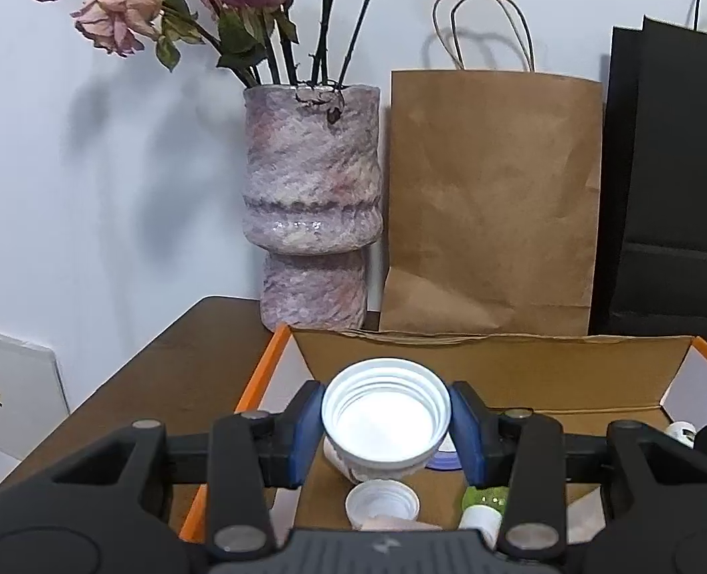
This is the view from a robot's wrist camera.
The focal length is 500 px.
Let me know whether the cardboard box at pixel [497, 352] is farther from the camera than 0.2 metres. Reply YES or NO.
YES

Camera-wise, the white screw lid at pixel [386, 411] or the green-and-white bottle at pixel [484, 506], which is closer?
The closer one is the white screw lid.

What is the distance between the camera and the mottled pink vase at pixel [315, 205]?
The camera is 42.0 centimetres from the mottled pink vase at pixel [315, 205].

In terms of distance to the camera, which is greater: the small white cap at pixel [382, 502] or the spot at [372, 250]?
The spot at [372, 250] is farther.

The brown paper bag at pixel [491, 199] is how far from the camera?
Looks like 44.4 centimetres.

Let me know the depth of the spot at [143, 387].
Somewhere near 40.1 centimetres.

